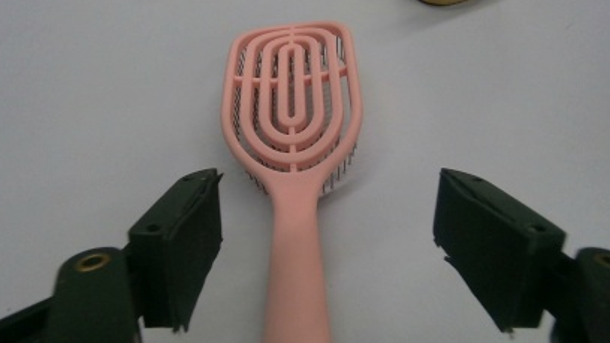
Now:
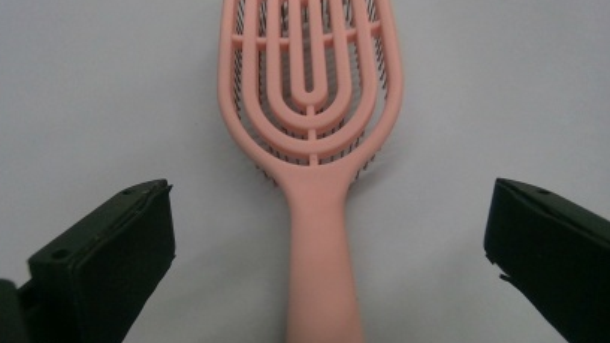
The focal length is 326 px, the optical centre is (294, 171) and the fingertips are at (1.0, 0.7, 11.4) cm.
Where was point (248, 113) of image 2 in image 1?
[245, 134]
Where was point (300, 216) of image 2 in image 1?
[281, 212]
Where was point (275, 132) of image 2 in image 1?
[265, 147]
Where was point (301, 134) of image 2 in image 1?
[285, 148]
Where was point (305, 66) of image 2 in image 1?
[289, 99]
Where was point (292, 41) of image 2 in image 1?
[280, 81]
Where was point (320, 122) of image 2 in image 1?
[299, 139]
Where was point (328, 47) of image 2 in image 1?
[307, 85]
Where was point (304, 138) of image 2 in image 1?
[287, 151]
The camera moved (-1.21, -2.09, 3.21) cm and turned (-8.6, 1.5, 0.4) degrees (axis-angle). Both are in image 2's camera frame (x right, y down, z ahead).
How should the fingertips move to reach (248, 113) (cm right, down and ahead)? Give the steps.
Same point in image 1: (245, 134)
Lens distortion: small
Corrected for the turn = (245, 134) rotated by (8.6, -1.5, -0.4) degrees = (234, 83)
Shift in y = 83 - 113 = -30 px
Pixels from centre = 83 - 171 = -88 px
Depth = (focal length · move down - pixels from centre · move ahead) / shift = (326 · (-2.09) - (-88) · 3.21) / (-30) = (-681.34 - (-282.48)) / (-30) = -398.86 / (-30) = 13.3 cm
Right of the camera = (x - centre x) · depth / focal length = (248 - 294) · 13.3 / 326 = -1.9 cm
Down from the camera = (y - centre y) · depth / focal length = (113 - 171) · 13.3 / 326 = -2.4 cm
From the fingertips = (right, down, depth) - fingertips = (-1.9, -2.4, 13.3) - (1.0, 0.7, 11.4) = (-2.9, -3.1, 1.9) cm
If I closed now, would that point be between the fingertips? no
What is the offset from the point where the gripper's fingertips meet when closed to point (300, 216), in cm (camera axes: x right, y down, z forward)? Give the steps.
Same point in image 1: (281, 212)
Lens distortion: small
Corrected for the turn = (281, 212) rotated by (8.6, -1.5, -0.4) degrees = (273, 163)
Shift in y = 163 - 216 = -53 px
Pixels from centre = 163 - 171 = -8 px
Depth = (focal length · move down - pixels from centre · move ahead) / shift = (326 · (-2.09) - (-8) · 3.21) / (-53) = (-681.34 - (-25.68)) / (-53) = -655.66 / (-53) = 12.4 cm
Right of the camera = (x - centre x) · depth / focal length = (300 - 294) · 12.4 / 326 = 0.2 cm
Down from the camera = (y - centre y) · depth / focal length = (216 - 171) · 12.4 / 326 = 1.7 cm
From the fingertips = (right, down, depth) - fingertips = (0.2, 1.7, 12.4) - (1.0, 0.7, 11.4) = (-0.8, 1.0, 1.0) cm
If I closed now, would that point be between the fingertips? maybe
